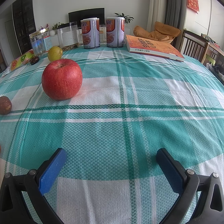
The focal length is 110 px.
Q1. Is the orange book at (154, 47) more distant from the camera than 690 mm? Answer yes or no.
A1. no

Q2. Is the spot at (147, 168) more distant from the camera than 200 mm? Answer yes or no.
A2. no

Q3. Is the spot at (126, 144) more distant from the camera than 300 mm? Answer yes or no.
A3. no

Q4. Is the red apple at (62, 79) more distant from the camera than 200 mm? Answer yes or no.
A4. no

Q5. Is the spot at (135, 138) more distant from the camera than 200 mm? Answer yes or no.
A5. no

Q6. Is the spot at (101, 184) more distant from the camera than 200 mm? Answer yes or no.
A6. no

